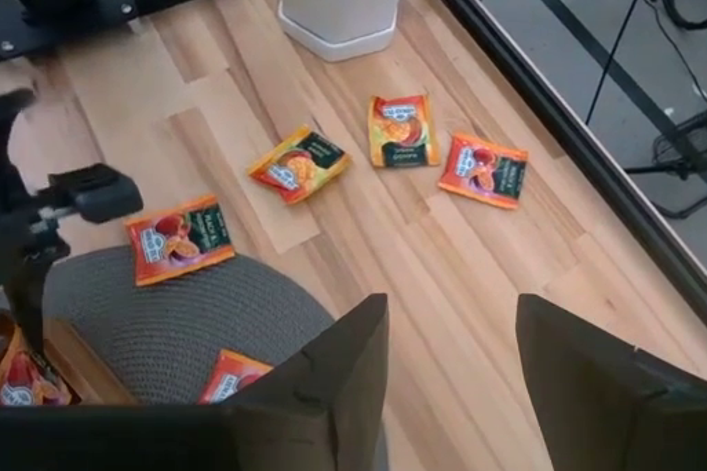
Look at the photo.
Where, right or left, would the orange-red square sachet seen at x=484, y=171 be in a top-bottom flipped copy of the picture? right
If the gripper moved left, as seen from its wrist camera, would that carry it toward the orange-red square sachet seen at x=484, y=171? no
